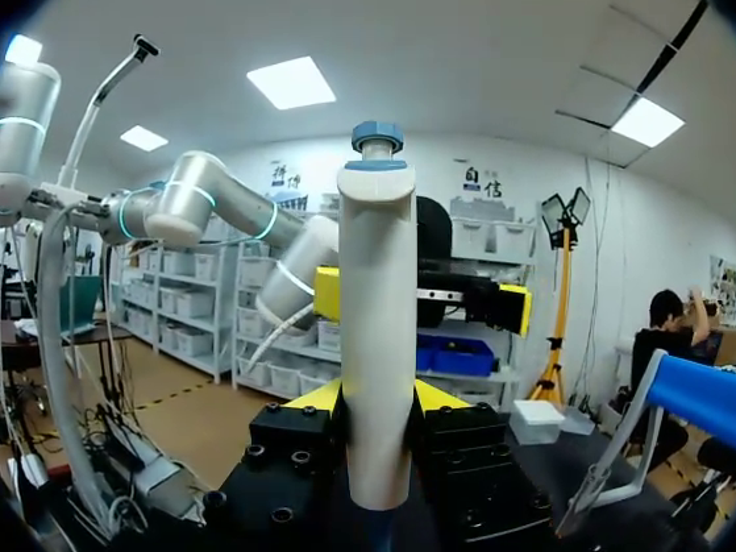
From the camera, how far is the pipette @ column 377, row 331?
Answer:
0.08 metres
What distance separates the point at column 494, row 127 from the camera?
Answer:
2.12 metres
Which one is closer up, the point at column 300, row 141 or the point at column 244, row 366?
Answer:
The point at column 244, row 366
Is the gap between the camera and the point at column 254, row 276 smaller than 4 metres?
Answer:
Yes
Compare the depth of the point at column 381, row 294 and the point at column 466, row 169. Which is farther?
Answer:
The point at column 466, row 169
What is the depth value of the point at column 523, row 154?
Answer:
2.21 metres
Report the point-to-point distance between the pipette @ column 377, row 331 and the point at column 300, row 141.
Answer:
3.20 metres
